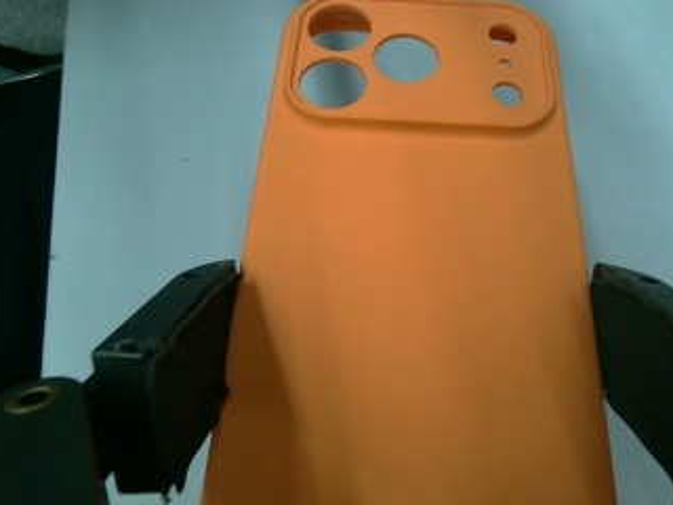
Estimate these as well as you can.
Question: Give the depth of the orange case near <415, 285> relative to the camera. Measure in inches.
Answer: 3.3 inches.

Question: Depth-wise, which is further back, the point at <87, 331> or the point at <470, 335>?
Answer: The point at <87, 331>.

Question: From the camera's viewpoint, is the point at <602, 192> closer in than the point at <470, 247>? Answer yes or no.
Answer: No.

Question: How do the point at <640, 320> and the point at <83, 91> compare, which is closer to the camera?
Answer: The point at <640, 320>.

Question: Quick check: how far is the point at <470, 247> from the orange case near <415, 285> in inches?
Answer: 0.5 inches.

Question: How far is it from the point at <640, 320> over to the point at <470, 335> in inches?
Answer: 1.0 inches.

Question: Range to the point at <531, 268> in inches?
Answer: 3.3 inches.

